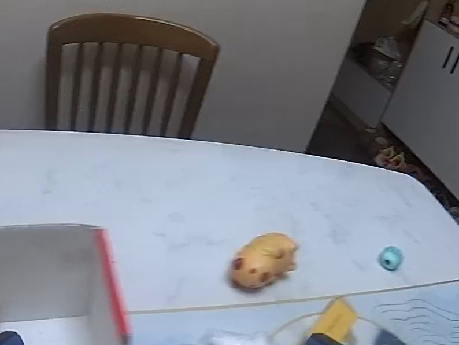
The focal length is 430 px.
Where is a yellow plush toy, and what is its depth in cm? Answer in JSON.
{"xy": [263, 260], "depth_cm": 42.0}
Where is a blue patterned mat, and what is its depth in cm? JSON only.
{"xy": [435, 333], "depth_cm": 45.1}
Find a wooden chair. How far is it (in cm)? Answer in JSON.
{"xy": [127, 72], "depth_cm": 110.9}
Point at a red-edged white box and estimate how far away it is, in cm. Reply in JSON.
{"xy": [113, 280], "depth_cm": 27.8}
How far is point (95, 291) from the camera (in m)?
0.331
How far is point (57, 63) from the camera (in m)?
0.985
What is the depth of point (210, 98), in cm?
130.9
